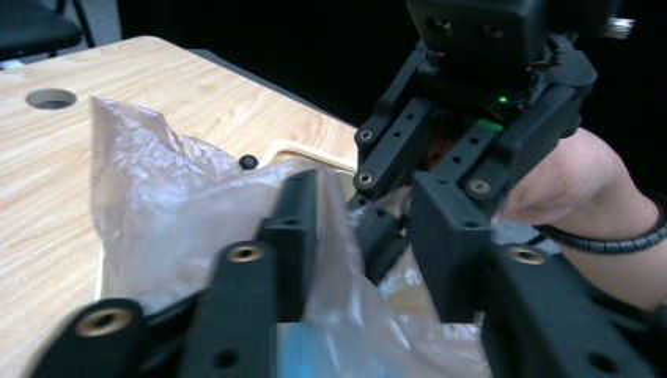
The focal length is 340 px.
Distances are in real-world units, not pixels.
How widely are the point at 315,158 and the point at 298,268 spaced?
1.342 ft

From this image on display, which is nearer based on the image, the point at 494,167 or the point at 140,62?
the point at 494,167

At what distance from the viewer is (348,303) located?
9.1 cm

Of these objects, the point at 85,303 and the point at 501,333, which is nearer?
the point at 501,333

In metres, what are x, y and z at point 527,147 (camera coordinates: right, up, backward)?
(0.067, 0.015, -0.118)

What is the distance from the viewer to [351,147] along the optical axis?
52.7cm

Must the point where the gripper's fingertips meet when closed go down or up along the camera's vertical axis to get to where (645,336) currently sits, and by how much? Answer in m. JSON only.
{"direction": "down", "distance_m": 0.016}

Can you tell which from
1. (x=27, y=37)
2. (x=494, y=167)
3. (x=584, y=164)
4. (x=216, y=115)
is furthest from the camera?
(x=27, y=37)

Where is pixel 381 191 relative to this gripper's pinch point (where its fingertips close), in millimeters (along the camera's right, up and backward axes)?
(9, 7, -22)

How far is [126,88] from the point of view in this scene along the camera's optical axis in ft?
1.577

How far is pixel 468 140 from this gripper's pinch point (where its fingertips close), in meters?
0.049

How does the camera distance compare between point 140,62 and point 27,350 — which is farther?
point 140,62

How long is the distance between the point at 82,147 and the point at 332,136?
1.057 ft

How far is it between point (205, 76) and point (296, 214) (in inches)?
21.97

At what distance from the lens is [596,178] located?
7.08 inches

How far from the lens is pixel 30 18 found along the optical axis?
951 millimetres

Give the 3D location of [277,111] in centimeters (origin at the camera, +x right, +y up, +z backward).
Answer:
(-9.0, 12.5, -54.6)

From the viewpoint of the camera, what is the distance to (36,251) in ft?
0.927

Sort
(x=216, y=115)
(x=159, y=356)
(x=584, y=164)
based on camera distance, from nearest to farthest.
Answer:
(x=159, y=356)
(x=584, y=164)
(x=216, y=115)

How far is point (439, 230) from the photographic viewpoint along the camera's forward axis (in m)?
0.079

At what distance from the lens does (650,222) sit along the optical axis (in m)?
0.225

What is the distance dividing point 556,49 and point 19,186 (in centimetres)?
43.4

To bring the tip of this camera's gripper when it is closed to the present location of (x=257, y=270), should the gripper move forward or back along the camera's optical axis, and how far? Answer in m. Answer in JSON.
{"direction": "back", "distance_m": 0.048}

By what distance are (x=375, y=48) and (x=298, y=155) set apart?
405mm

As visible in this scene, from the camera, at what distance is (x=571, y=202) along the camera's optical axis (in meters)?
0.183

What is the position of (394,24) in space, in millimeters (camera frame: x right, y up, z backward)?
(125, 341, -704)

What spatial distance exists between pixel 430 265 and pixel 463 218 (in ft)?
0.054
